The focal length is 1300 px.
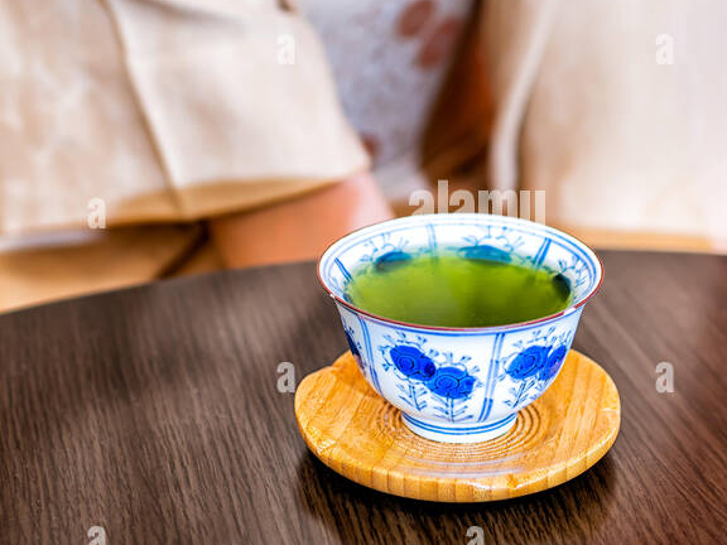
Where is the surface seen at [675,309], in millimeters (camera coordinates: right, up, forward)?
(182, -22, 746)

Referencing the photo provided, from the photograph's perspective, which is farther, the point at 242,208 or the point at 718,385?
the point at 242,208

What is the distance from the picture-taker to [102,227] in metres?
1.10

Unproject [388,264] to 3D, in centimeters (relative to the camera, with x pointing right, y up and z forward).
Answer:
(1, 0, 60)

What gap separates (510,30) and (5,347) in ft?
2.11

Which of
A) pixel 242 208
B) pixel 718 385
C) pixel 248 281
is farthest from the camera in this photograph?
pixel 242 208

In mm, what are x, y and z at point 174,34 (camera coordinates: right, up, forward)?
(-145, 184, 1024)

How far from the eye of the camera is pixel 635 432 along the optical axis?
2.00 ft

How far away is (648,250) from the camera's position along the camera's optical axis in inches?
32.8

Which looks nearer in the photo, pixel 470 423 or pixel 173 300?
pixel 470 423

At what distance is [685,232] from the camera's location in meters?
1.22

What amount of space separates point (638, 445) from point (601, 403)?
3 centimetres

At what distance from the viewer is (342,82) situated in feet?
3.98

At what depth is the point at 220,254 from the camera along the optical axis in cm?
113

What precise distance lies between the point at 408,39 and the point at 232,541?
77cm

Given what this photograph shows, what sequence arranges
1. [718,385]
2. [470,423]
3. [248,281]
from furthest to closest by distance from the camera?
[248,281] → [718,385] → [470,423]

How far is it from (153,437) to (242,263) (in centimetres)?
46

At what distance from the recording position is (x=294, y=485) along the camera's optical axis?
568mm

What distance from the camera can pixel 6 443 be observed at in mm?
616

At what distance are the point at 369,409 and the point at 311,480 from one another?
0.15 feet

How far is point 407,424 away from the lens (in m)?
0.58

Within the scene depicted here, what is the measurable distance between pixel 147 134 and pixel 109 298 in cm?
29
